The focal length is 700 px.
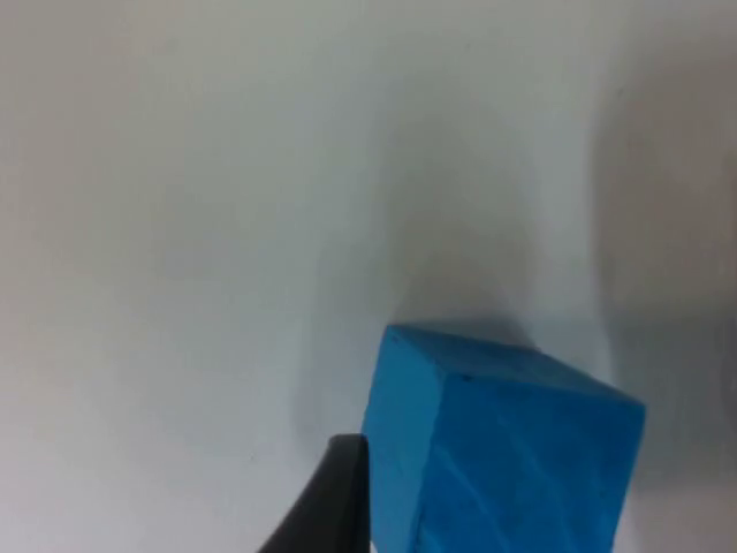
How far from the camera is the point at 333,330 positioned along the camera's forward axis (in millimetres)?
187

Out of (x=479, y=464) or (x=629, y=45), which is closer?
(x=479, y=464)

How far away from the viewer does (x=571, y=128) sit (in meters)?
0.196

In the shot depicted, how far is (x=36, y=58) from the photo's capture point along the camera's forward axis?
16.4 centimetres

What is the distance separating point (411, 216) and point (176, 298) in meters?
0.064

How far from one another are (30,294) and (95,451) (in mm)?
42

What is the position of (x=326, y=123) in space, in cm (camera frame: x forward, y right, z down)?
(18.1, -1.2, -4.2)

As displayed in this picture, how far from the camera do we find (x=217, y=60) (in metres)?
0.173

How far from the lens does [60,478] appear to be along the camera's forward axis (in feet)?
0.578

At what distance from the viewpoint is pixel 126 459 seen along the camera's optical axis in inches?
7.05

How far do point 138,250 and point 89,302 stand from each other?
1.7 cm

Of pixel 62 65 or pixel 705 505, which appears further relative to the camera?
pixel 705 505

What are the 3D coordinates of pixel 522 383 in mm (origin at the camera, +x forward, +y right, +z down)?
(148, 31, 19)

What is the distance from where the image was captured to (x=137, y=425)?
0.179 metres

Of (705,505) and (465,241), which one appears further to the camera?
(705,505)

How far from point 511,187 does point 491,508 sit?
88mm

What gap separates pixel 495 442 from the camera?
0.148 metres

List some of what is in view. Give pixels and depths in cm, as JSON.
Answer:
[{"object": "blue cube", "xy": [508, 449], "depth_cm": 14.9}]
